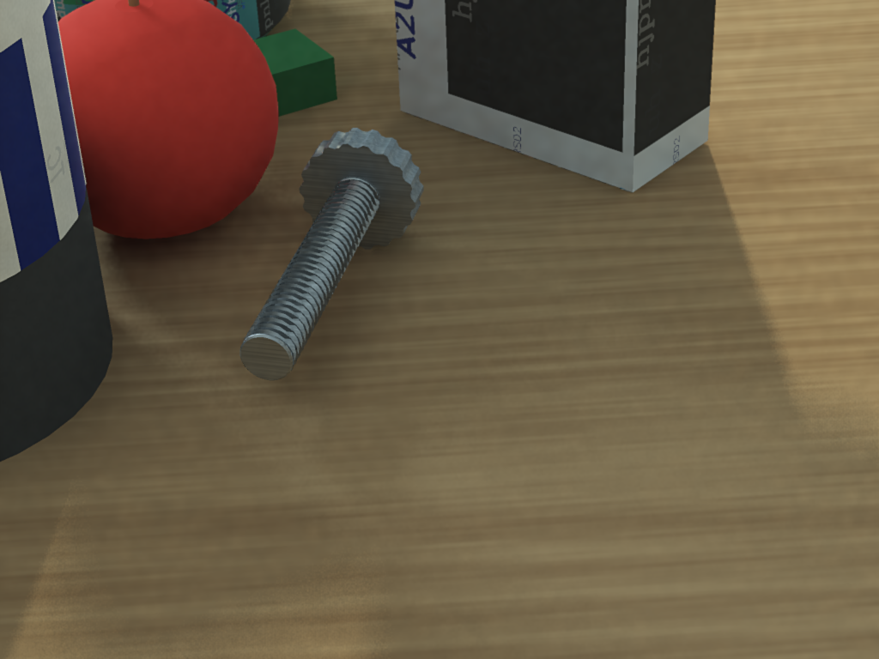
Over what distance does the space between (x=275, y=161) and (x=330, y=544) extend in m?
0.157

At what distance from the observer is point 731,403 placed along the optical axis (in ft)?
1.165

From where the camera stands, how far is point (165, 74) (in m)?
0.384

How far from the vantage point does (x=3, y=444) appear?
34.6cm

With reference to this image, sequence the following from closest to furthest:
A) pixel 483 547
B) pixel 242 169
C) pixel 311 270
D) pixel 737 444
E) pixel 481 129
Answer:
pixel 483 547 < pixel 737 444 < pixel 311 270 < pixel 242 169 < pixel 481 129

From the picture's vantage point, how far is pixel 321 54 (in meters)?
0.476

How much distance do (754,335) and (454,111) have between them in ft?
0.400

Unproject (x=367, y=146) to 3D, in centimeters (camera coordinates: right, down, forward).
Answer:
(-1.7, -4.3, 39.6)

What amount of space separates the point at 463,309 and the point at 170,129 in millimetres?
78

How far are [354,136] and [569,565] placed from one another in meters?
0.132

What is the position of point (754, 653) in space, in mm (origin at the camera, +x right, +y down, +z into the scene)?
(55, 56, 295)

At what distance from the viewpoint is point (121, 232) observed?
15.99 inches

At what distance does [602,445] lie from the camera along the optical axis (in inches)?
13.57

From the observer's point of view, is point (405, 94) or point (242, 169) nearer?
point (242, 169)

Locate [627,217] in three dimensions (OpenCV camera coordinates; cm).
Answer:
(4.7, -2.8, 42.0)

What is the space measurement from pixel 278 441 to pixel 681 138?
0.150 metres

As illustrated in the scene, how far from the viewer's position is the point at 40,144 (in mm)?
330

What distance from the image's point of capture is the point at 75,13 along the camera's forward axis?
0.402m

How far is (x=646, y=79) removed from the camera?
16.36 inches

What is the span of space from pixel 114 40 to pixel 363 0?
0.544 ft

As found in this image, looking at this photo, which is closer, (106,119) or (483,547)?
(483,547)

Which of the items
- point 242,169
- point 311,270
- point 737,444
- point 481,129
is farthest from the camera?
point 481,129
